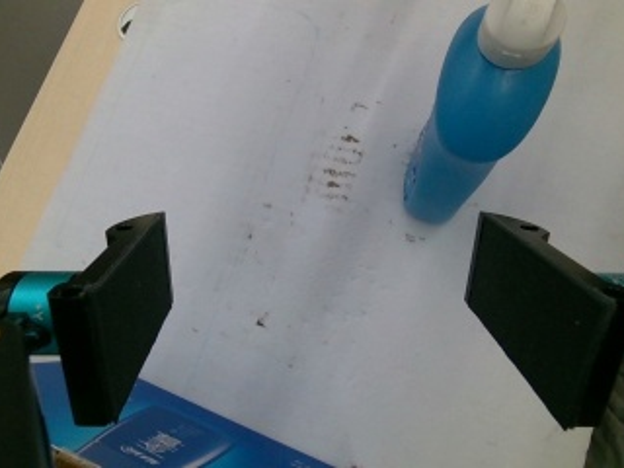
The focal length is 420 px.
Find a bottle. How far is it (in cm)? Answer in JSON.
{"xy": [500, 71], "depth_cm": 19.3}
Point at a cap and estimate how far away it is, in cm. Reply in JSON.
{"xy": [521, 24], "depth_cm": 17.5}
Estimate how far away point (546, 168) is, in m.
0.349
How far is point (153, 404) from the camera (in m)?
0.315
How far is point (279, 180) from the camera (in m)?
0.384
